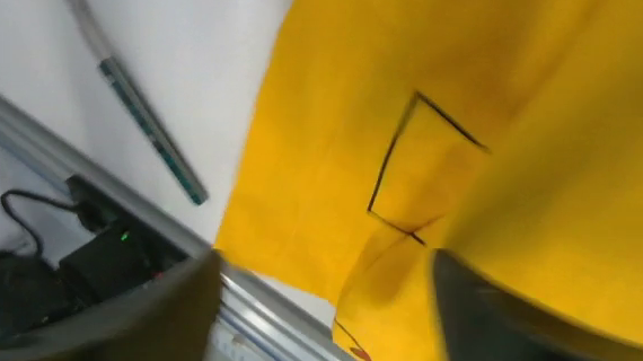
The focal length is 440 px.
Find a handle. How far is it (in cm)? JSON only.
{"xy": [132, 99], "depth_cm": 30.0}
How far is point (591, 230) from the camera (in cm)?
15.5
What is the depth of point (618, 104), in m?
0.13
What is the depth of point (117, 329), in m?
0.08
